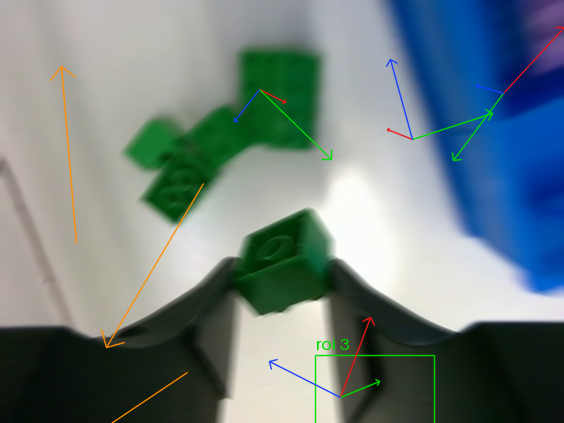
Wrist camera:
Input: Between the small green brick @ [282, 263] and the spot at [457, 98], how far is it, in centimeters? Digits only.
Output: 13.2
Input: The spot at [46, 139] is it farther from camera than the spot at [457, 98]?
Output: yes
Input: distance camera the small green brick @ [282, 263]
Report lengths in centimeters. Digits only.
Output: 12.4
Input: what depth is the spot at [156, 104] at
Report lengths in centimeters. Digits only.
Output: 24.0
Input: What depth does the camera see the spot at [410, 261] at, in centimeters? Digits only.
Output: 26.3
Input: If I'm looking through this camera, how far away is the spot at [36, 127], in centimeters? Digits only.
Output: 24.8
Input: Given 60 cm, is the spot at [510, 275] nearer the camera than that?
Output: yes
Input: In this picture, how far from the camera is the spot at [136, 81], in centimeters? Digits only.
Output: 23.6
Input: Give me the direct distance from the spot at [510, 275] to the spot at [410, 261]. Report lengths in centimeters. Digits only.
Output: 7.8
